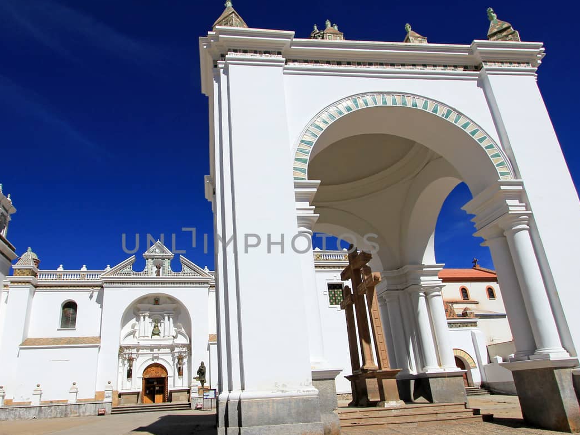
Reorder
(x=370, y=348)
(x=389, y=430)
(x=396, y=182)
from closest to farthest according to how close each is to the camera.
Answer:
(x=389, y=430), (x=370, y=348), (x=396, y=182)

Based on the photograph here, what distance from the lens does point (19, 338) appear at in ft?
67.1

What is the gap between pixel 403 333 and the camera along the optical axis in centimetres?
995

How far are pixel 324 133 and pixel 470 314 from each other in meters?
23.9

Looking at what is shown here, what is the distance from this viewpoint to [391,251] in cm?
1043

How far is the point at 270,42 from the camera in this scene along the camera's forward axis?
6.76 meters

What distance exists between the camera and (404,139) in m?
9.67

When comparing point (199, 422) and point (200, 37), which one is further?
point (199, 422)

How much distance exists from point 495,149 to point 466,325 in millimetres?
18686

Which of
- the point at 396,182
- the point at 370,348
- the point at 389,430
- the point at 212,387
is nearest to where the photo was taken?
the point at 389,430

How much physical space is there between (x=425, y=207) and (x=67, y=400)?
20281 millimetres

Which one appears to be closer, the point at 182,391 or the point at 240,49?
the point at 240,49

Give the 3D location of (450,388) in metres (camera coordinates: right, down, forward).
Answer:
(3.36, 3.63, 8.89)

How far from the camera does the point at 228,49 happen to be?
21.8 feet

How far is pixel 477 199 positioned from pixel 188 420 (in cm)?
895

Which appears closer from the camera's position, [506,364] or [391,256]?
[506,364]

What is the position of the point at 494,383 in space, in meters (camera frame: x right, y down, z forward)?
(9.73, 8.02, 20.42)

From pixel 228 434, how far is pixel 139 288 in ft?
66.1

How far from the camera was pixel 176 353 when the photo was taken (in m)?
22.9

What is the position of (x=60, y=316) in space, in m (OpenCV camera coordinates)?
(-13.16, 5.66, 22.12)

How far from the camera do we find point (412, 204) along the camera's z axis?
32.9ft

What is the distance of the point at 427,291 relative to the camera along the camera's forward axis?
10033 millimetres

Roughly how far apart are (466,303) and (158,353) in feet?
75.2
